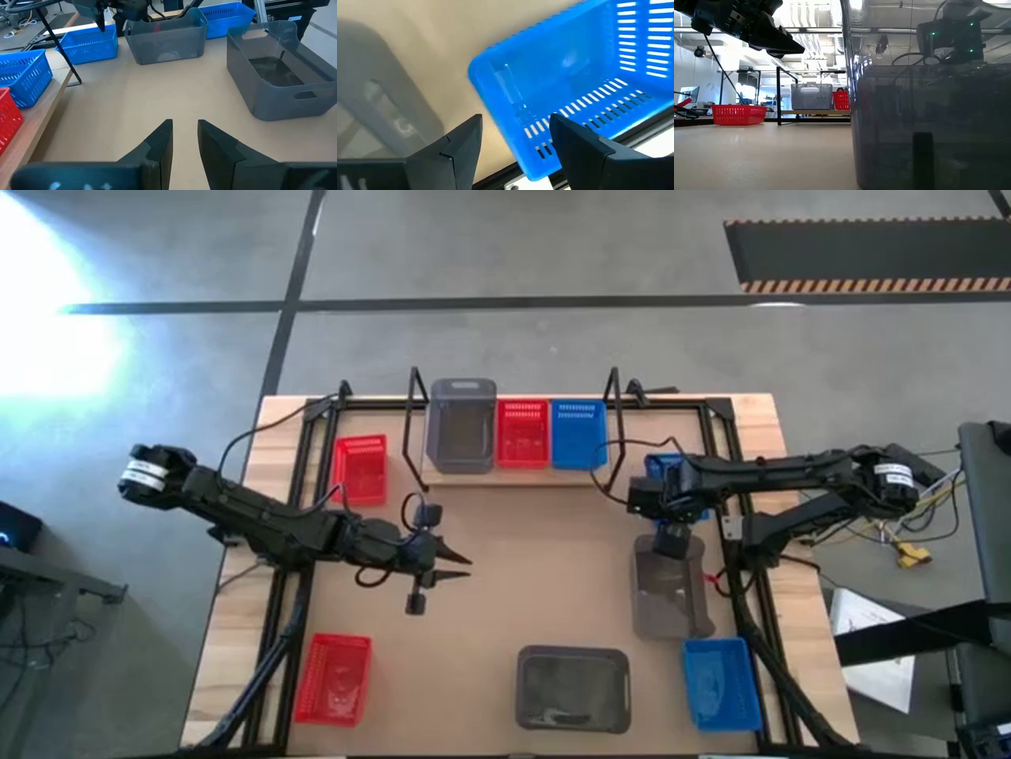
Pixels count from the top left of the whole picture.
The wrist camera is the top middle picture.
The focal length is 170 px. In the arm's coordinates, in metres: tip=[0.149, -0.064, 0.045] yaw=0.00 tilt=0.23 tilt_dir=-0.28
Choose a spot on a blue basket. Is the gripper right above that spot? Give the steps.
Blue basket: at (589, 84)
Going straight down, the gripper lands at: (503, 90)
Error right in the picture: about 0.099 m
Error up in the picture: about -0.004 m
Picture right, in the arm's axes = (cos(yaw), sin(yaw)) = (cos(0.00), sin(0.00)) = (1.000, 0.000)
Picture up, in the arm's axes = (-sin(yaw), cos(yaw)) = (0.000, 1.000)
Move = error right * picture right + error up * picture up = 0.099 * (1.000, 0.000) + (-0.004) * (0.000, 1.000) = (0.099, -0.004) m
Target = tip + move = (0.149, -0.064) + (0.099, -0.004) = (0.248, -0.068) m
Distance to move = sqrt(0.099^2 + (-0.004)^2) = 0.099 m
Lined up (within 0.02 m)? 0.099 >= 0.02, so no
